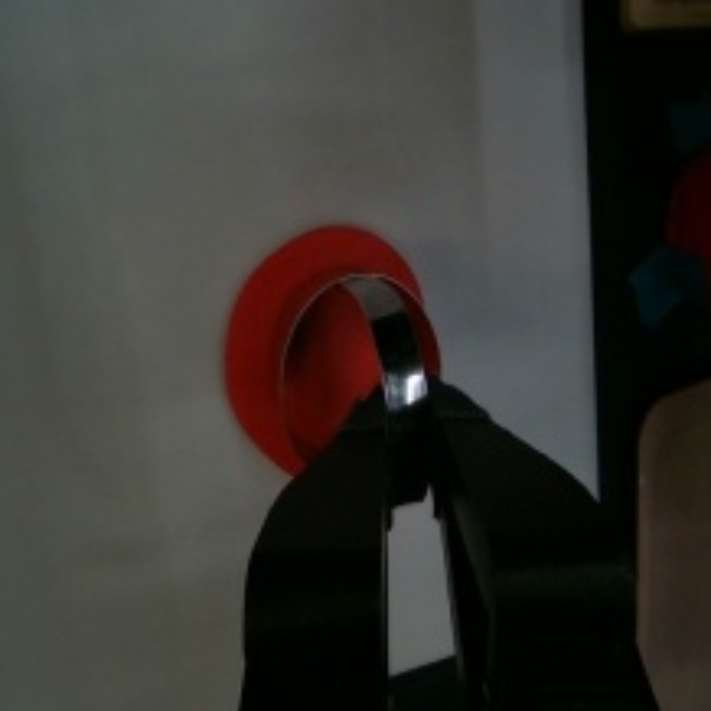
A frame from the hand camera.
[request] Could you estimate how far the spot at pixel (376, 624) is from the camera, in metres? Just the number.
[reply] 0.070
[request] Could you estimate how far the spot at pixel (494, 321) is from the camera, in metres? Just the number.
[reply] 0.232
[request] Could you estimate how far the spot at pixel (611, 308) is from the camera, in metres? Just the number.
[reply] 0.246
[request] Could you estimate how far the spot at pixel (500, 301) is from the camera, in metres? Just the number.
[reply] 0.232
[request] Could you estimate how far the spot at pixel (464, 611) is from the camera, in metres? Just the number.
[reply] 0.107
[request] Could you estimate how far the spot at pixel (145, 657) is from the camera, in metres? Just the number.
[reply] 0.217
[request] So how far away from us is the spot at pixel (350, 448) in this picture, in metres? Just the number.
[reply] 0.105
